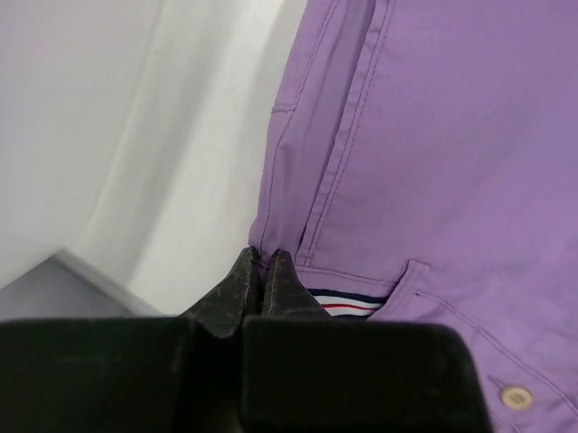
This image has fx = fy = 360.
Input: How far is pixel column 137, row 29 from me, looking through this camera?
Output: 16.9 cm.
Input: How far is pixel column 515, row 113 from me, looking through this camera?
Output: 16.4 cm.
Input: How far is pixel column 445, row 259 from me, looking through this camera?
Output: 18.9 cm.
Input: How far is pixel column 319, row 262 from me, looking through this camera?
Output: 19.5 cm.
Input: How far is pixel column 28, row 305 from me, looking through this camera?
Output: 26.5 cm.
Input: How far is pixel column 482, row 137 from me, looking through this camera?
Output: 16.9 cm.
